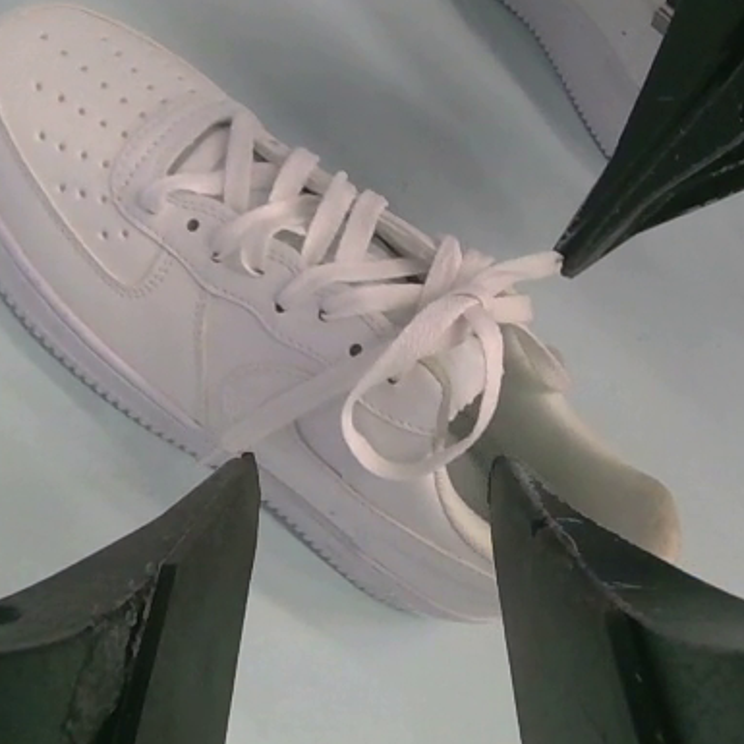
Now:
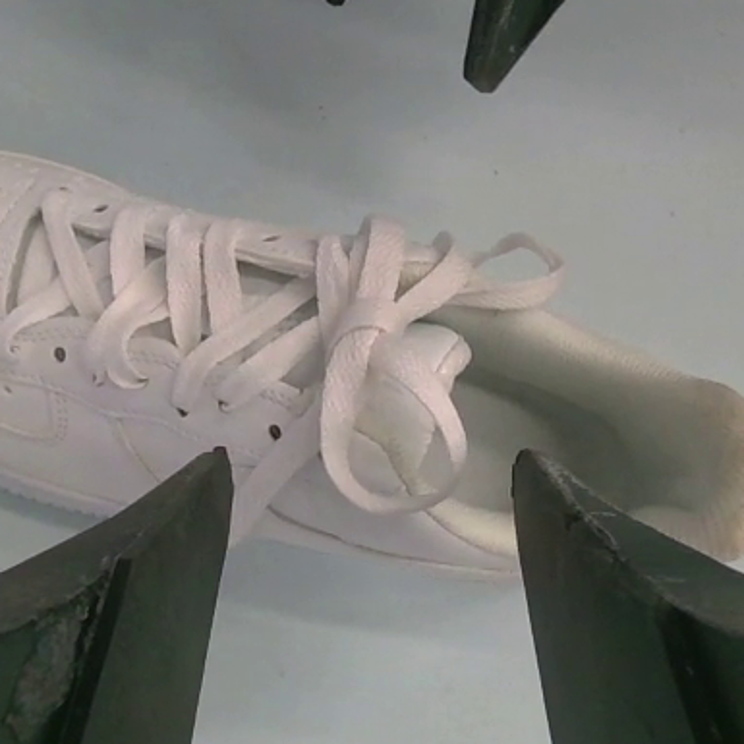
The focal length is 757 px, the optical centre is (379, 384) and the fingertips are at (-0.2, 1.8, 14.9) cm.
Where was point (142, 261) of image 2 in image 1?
[298, 190]
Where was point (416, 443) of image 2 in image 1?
[463, 397]
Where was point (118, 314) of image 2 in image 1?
[267, 215]
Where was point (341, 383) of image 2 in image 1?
[428, 327]
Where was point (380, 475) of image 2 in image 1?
[425, 413]
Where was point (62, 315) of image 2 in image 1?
[212, 198]
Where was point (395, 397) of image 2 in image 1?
[469, 351]
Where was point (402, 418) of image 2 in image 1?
[465, 371]
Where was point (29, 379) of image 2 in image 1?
[152, 233]
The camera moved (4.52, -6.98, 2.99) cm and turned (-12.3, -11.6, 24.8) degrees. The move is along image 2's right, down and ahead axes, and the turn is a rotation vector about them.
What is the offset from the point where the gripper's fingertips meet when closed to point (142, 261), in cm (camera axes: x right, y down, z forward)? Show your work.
In image 1: (298, 190)
Lens distortion: small
With the camera's turn undone = (298, 190) rotated by (12.3, 11.6, -24.8) degrees = (332, 36)
Shift in y = 36 - 261 = -225 px
Pixels from centre = 36 - 384 = -348 px
Depth = (focal length × move down - pixels from centre × move ahead) / shift = (757 × (-6.98) - (-348) × 2.99) / (-225) = (-5283.86 - (-1040.52)) / (-225) = -4243.34 / (-225) = 18.9 cm
Right of the camera = (x - centre x) × depth / focal length = (142 - 379) × 18.9 / 757 = -5.9 cm
Down from the camera = (y - centre y) × depth / focal length = (261 - 384) × 18.9 / 757 = -3.1 cm
From the fingertips = (right, down, depth) - fingertips = (-5.9, -3.1, 18.9) - (-0.2, 1.8, 14.9) = (-5.7, -4.9, 4.0) cm
Between the fingers? no
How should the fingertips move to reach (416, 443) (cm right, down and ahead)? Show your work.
In image 1: (463, 397)
Lens distortion: small
With the camera's turn undone = (463, 397) rotated by (12.3, 11.6, -24.8) degrees = (585, 160)
Shift in y = 160 - 443 = -283 px
Pixels from centre = 160 - 384 = -224 px
Depth = (focal length × move down - pixels from centre × move ahead) / shift = (757 × (-6.98) - (-224) × 2.99) / (-283) = (-5283.86 - (-669.76)) / (-283) = -4614.1 / (-283) = 16.3 cm
Right of the camera = (x - centre x) × depth / focal length = (416 - 379) × 16.3 / 757 = 0.8 cm
Down from the camera = (y - centre y) × depth / focal length = (443 - 384) × 16.3 / 757 = 1.3 cm
From the fingertips = (right, down, depth) - fingertips = (0.8, 1.3, 16.3) - (-0.2, 1.8, 14.9) = (1.0, -0.5, 1.4) cm
Between the fingers? maybe
